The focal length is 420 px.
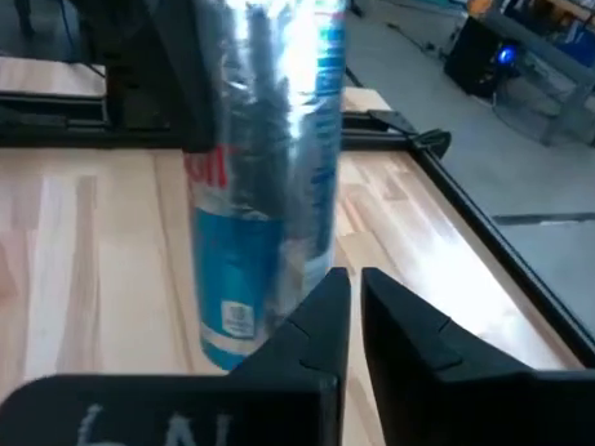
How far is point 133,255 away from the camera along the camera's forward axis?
0.36 m

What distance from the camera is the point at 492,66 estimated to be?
308.0 centimetres

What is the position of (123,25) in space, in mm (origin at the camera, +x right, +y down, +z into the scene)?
(-47, -53, 114)

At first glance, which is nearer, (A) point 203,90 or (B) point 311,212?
(A) point 203,90

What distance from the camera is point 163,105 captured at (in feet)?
0.39

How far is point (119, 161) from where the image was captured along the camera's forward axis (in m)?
0.44

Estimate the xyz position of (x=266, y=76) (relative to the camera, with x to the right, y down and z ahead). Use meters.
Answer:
(-0.008, -0.040, 0.116)

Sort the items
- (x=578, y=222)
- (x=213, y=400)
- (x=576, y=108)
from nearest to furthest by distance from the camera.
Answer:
(x=213, y=400)
(x=578, y=222)
(x=576, y=108)

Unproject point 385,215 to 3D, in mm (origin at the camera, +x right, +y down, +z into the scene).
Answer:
(102, -8, 480)

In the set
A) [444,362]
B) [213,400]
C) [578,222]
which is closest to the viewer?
[213,400]

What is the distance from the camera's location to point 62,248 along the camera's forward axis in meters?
0.35

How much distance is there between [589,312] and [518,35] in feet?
7.33

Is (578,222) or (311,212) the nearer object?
(311,212)

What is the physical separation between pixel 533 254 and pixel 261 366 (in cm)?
216.6

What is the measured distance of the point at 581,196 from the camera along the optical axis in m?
2.45

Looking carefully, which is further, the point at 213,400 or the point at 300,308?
the point at 300,308

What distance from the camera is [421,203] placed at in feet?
1.69

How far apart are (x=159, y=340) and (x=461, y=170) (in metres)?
2.29

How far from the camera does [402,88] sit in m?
2.99

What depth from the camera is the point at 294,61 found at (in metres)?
0.12

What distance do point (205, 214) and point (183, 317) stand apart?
0.699 ft

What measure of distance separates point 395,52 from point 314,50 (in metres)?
3.79
